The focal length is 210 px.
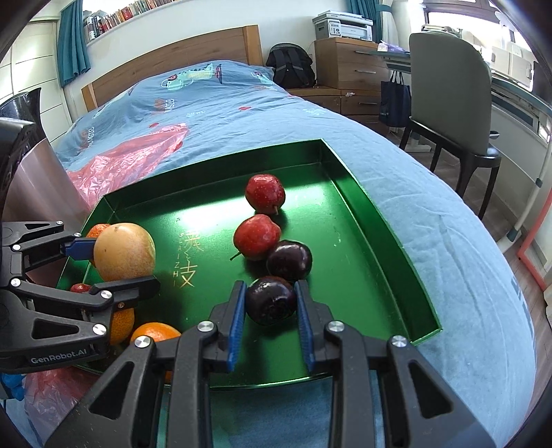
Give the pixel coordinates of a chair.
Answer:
[452, 100]

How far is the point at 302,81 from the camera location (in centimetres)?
125.4

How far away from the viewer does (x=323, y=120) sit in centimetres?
38.4

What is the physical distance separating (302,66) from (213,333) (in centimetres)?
171.4

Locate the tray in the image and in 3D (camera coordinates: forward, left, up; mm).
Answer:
(380,221), at (132, -76, 7)

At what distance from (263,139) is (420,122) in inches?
32.21

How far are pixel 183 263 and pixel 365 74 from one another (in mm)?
1712

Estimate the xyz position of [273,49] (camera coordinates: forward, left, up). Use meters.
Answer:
(1.192, -0.027, 1.402)

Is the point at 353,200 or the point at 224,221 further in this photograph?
the point at 224,221

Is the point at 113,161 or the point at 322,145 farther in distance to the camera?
the point at 113,161

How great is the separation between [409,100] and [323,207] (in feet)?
5.15

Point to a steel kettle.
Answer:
(31, 179)

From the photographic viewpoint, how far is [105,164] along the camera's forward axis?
0.41m

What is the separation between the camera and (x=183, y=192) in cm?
24.0

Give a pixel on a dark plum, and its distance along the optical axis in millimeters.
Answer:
(271, 301), 106 millimeters

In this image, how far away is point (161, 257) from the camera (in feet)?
0.57

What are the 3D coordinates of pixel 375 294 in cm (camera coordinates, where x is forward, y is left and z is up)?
(12.5, -7.1, -4.3)

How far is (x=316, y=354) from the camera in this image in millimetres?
69

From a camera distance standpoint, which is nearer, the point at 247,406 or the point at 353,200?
the point at 247,406

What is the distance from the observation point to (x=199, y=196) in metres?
0.23

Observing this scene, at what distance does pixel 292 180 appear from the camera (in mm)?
223
